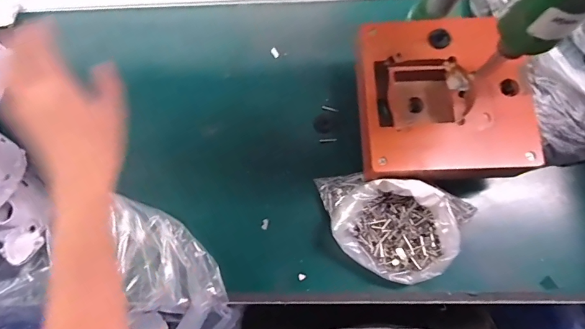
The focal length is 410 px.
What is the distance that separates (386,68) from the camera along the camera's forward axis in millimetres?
409

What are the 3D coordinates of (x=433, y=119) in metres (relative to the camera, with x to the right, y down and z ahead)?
(0.137, -0.043, 0.415)

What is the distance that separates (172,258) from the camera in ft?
1.339

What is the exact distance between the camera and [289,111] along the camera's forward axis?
0.457m

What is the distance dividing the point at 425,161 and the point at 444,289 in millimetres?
136

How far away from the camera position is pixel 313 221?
43.8 centimetres

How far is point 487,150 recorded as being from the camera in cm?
38.4

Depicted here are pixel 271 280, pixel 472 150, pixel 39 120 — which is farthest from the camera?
pixel 271 280

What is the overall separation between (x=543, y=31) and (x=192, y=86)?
0.322 m

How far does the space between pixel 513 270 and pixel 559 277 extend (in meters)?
0.043

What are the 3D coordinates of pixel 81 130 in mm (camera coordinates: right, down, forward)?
(-174, -28, 325)

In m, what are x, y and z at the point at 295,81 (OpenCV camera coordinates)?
(0.002, -0.091, 0.456)

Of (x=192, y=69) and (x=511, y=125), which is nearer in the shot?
(x=511, y=125)

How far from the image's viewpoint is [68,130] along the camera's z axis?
322 mm

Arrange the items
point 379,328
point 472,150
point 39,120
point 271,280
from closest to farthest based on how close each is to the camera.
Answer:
point 39,120 → point 472,150 → point 271,280 → point 379,328

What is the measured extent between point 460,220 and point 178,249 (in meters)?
0.286

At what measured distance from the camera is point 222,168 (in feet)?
1.487

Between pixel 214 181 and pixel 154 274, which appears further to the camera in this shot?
pixel 214 181

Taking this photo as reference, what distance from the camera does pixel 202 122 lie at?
1.486ft

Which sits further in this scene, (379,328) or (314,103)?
(379,328)

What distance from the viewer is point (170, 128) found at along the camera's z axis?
0.445 meters

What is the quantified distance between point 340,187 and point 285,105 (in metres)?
0.112

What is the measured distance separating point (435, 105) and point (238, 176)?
217 mm
